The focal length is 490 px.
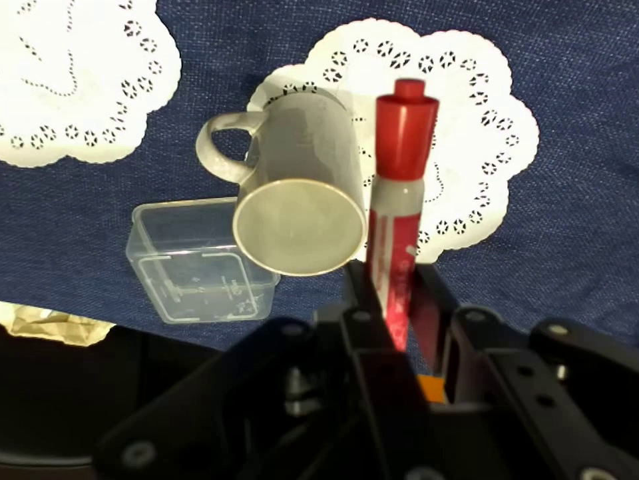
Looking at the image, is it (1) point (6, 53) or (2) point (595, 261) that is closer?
(1) point (6, 53)

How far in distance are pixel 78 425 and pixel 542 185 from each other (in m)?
0.760

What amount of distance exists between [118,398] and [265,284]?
1.715 feet

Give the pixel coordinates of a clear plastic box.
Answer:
[196, 267]

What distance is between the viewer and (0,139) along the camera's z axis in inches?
15.98

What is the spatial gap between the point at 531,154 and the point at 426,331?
31.9cm

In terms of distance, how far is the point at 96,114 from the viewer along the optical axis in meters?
0.390

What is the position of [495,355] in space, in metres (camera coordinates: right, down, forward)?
(0.037, 0.024, 0.105)

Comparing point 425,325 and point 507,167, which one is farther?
point 507,167

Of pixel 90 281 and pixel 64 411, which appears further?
pixel 64 411

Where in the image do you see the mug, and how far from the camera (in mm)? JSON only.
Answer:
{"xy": [306, 154], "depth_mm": 306}

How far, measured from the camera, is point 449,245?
1.585 feet

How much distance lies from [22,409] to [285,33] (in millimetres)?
728

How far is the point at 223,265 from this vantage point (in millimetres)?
440

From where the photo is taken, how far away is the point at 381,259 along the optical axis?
16.5cm

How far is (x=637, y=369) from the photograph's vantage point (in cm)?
10.7

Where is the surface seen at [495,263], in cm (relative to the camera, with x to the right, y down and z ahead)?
(18.1, 2.4, 51.2)

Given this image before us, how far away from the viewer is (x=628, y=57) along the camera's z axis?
363mm

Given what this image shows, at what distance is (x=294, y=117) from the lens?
1.116 feet

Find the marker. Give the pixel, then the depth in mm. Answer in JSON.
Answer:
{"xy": [403, 139], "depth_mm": 147}
